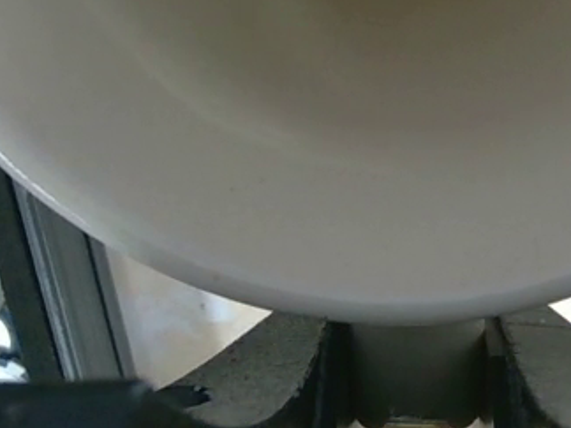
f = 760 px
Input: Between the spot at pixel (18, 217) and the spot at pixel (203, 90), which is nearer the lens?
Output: The spot at pixel (203, 90)
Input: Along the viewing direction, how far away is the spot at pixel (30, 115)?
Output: 3 inches
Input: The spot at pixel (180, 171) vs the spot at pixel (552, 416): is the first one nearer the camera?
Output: No
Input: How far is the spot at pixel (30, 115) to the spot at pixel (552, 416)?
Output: 2 inches
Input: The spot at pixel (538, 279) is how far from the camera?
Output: 3 inches
